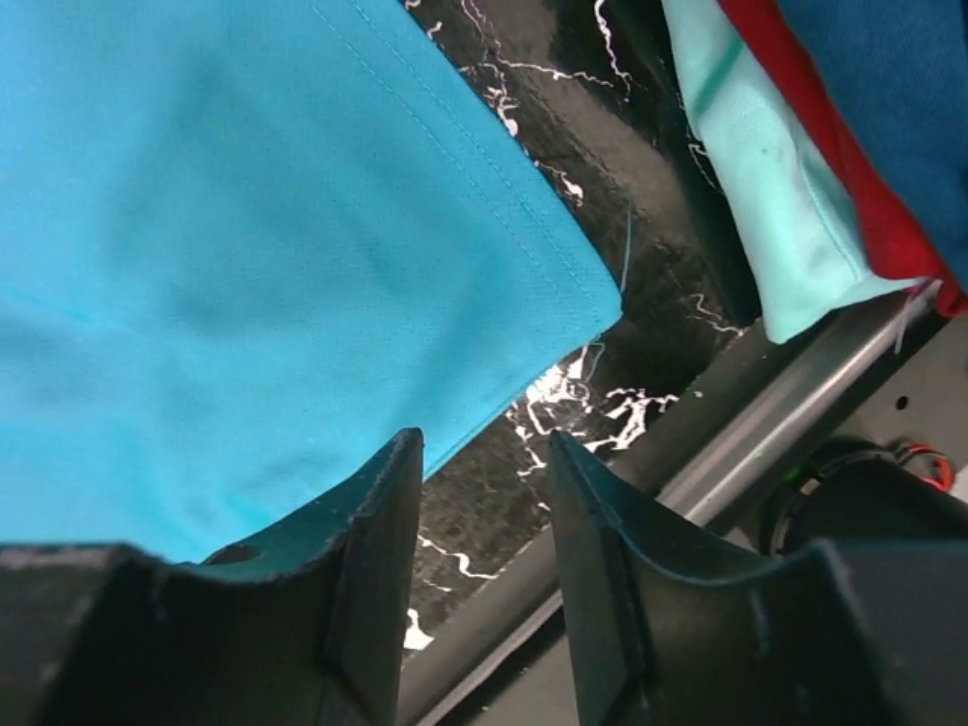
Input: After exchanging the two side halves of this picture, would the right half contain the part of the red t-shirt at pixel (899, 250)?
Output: no
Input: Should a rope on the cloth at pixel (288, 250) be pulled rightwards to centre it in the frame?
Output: yes
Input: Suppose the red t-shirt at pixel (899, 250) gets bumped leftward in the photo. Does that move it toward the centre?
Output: yes
